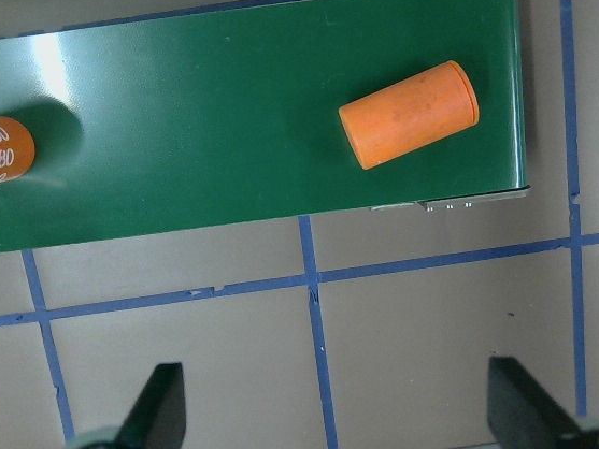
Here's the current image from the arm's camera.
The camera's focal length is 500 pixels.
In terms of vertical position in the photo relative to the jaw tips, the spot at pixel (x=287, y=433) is further down.
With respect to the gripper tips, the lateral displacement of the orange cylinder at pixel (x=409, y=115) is 62 mm to the right.
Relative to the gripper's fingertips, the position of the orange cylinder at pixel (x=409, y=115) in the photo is higher.
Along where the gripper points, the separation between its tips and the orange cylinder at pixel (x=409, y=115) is 180 mm.
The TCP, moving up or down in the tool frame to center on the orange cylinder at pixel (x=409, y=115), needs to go 88 mm up.
